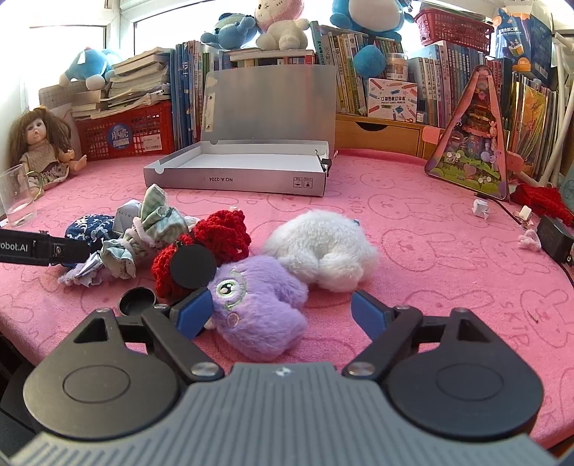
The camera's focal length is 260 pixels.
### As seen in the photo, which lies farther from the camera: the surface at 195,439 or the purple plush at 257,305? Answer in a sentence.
The purple plush at 257,305 lies farther out.

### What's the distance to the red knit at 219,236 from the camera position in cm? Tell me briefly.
Looks like 19.8cm.

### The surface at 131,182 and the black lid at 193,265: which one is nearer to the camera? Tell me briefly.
Looks like the black lid at 193,265.

